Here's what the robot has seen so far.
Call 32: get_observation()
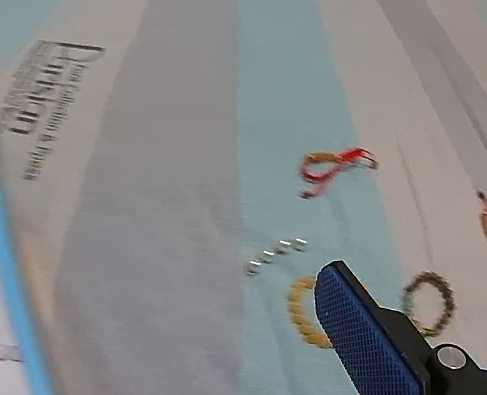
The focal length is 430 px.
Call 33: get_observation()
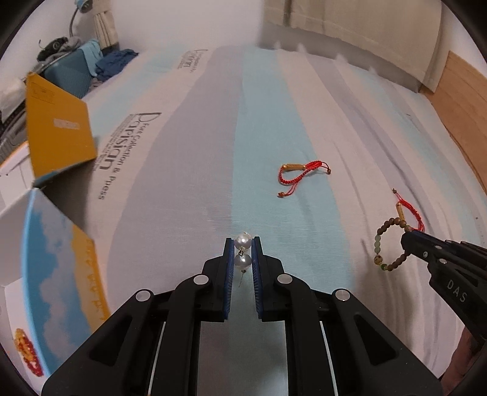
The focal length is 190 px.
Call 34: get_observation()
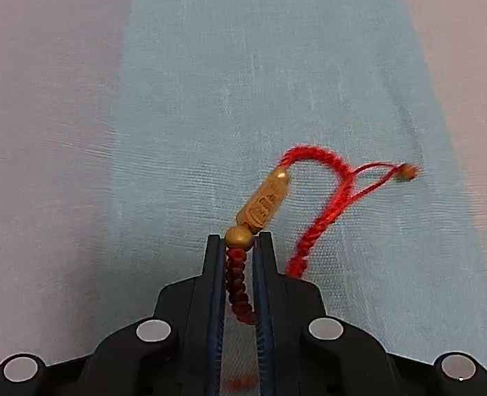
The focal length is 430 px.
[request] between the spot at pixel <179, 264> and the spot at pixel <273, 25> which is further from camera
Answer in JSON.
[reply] {"result": "spot at pixel <273, 25>"}
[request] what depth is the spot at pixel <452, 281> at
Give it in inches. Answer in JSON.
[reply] {"result_in": 5.7}
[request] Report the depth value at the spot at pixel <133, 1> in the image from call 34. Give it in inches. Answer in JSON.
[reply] {"result_in": 7.6}
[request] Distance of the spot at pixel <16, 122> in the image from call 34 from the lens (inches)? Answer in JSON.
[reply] {"result_in": 6.5}
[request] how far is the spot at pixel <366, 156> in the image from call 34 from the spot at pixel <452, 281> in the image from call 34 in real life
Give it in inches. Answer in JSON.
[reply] {"result_in": 2.4}
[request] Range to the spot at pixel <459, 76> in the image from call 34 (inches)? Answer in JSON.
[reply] {"result_in": 7.2}
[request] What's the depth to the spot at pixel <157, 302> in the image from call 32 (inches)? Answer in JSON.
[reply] {"result_in": 12.5}
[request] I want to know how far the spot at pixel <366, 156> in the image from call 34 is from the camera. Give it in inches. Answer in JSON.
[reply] {"result_in": 6.5}
